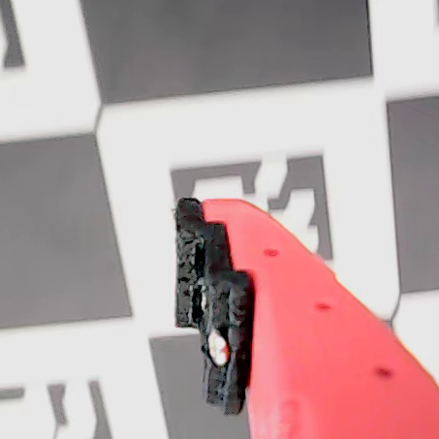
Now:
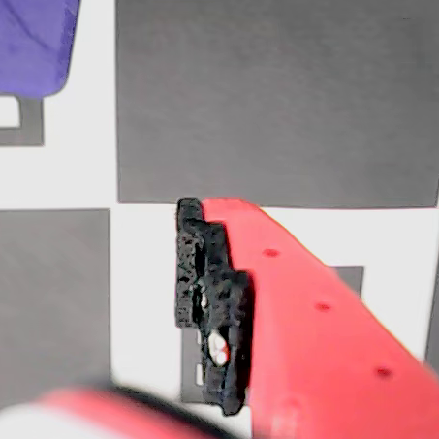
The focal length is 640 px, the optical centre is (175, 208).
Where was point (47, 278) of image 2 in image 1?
out of view
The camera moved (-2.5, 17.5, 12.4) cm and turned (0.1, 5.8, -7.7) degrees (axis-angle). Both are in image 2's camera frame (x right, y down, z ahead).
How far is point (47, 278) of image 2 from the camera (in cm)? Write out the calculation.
Match in image 1: out of view, so can't triangulate
Depth by eye ≈ 27.6 cm
